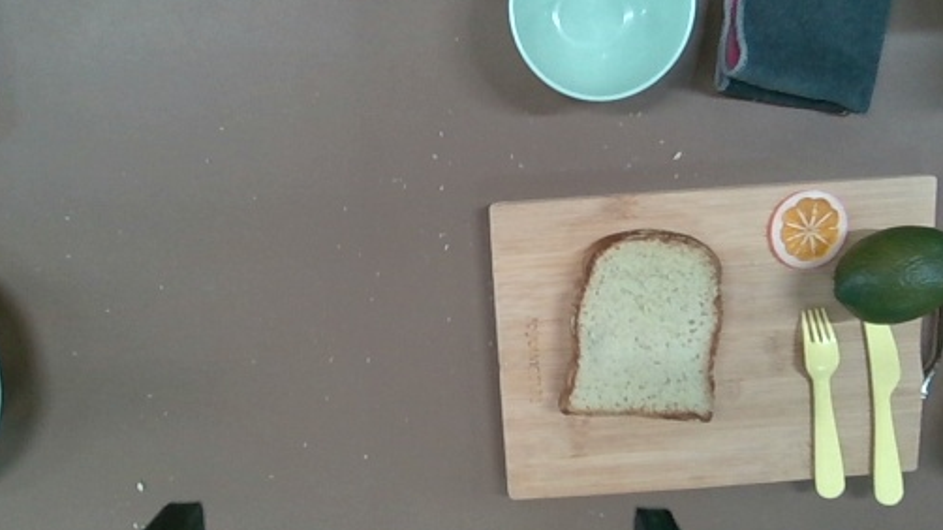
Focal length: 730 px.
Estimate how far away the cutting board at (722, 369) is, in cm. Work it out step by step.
Actual size ~ 23.7 cm
Edge pixels: (710, 190), (731, 484)
Size in the image = sqrt((731 - 710)**2 + (484 - 190)**2) = 295 px
Distance from the camera = focal length * actual size / size in the image = 730 * 23.7 / 295 = 58.6 cm
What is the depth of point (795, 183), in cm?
53.1
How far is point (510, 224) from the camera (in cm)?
53.4
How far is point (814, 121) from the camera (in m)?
0.531
